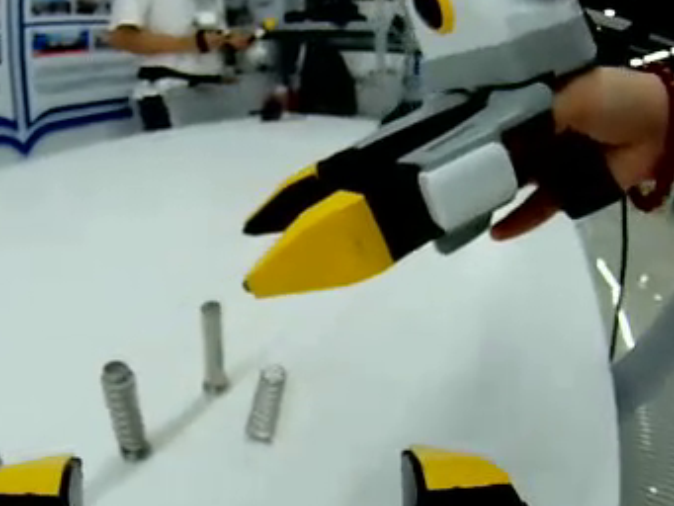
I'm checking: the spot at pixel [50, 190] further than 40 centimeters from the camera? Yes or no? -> Yes.
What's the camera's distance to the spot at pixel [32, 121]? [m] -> About 1.725 meters.
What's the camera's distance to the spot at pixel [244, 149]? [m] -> About 0.957 meters.
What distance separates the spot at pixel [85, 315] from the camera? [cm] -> About 28.2 centimeters.
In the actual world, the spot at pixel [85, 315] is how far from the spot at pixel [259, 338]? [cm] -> About 14.1 centimeters.
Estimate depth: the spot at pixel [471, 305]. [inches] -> About 14.0 inches.
